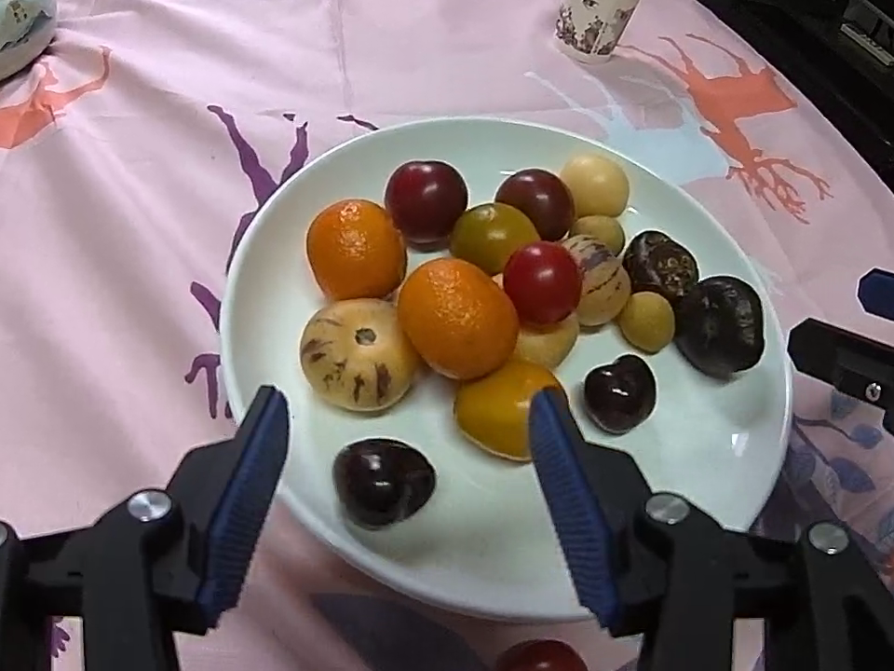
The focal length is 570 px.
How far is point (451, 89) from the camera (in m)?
0.396
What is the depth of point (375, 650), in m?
0.164
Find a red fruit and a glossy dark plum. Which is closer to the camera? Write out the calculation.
Red fruit: pixel (543, 279), depth ≈ 21.0 cm
Glossy dark plum: pixel (383, 481), depth ≈ 17.5 cm
Compare the depths: 17.5 < 21.0
Answer: glossy dark plum
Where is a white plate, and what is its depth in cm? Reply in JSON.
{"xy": [480, 548], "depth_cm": 18.9}
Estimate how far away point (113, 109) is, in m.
0.355
